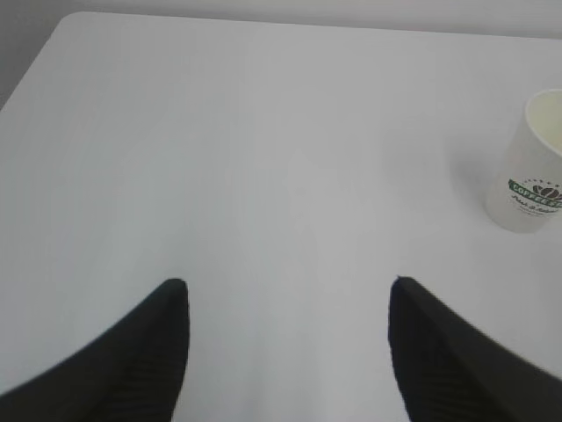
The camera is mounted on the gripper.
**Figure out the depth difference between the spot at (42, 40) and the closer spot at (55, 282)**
about 317 mm

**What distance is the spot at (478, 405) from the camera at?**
about 72 mm

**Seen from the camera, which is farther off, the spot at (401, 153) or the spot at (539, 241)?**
the spot at (401, 153)

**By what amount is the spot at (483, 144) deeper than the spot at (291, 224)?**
about 80 mm

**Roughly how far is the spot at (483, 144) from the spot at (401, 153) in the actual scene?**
about 98 mm

